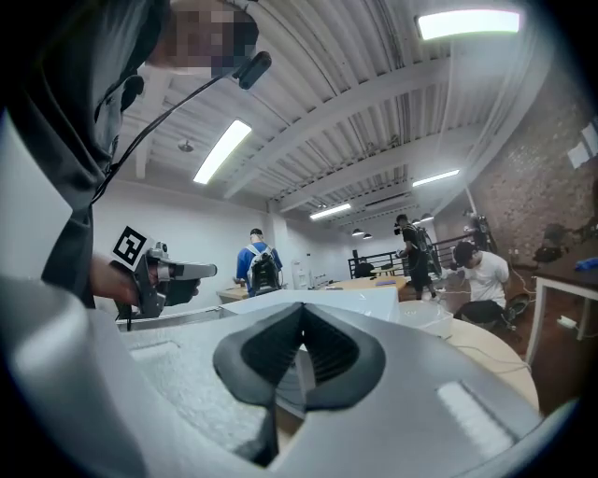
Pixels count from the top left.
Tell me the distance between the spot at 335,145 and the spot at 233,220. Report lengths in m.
2.53m
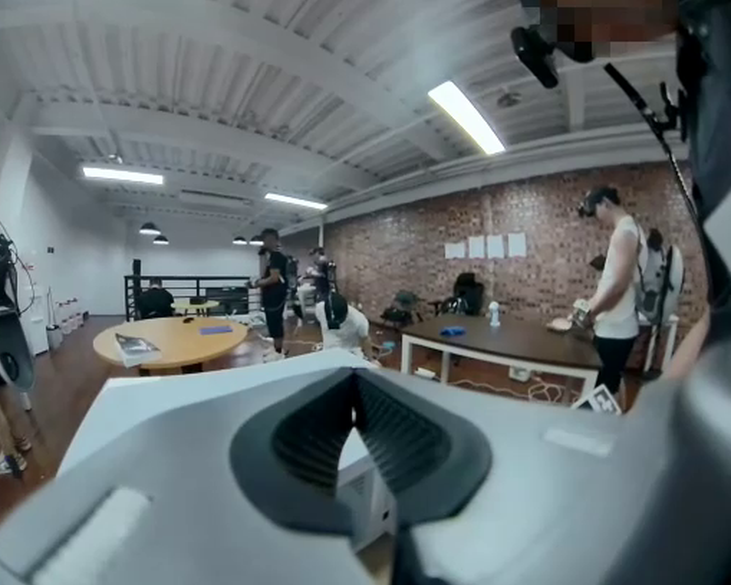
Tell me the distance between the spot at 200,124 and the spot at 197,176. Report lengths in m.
1.79m
